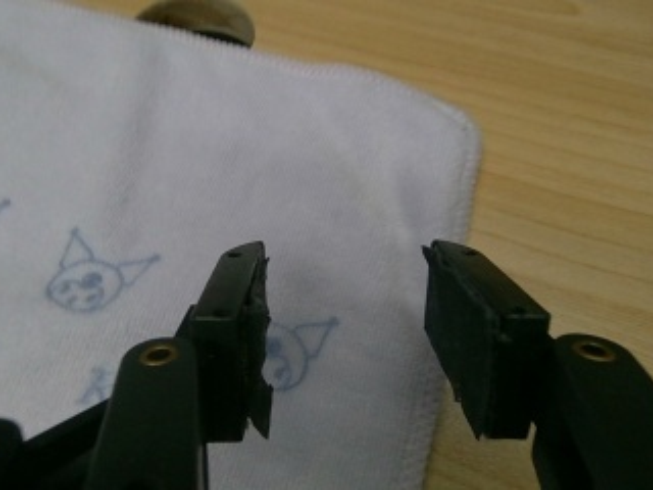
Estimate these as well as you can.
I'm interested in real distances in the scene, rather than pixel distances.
If I drew a straight line from point x=541, y=344 to point x=617, y=86, how long would it be? -> Somewhere around 14.4 centimeters.
Which is further off, point x=647, y=207 or point x=541, y=344? -> My answer is point x=647, y=207.
What is the Euclidean distance between point x=17, y=405 and point x=647, y=207? -> They're about 19.2 centimeters apart.
Tell me if point x=370, y=331 is nearer to the camera than 17 centimeters. Write 1 for yes and 0 for no. -> 1
Which is further off, point x=117, y=207 or point x=617, y=86? -> point x=617, y=86
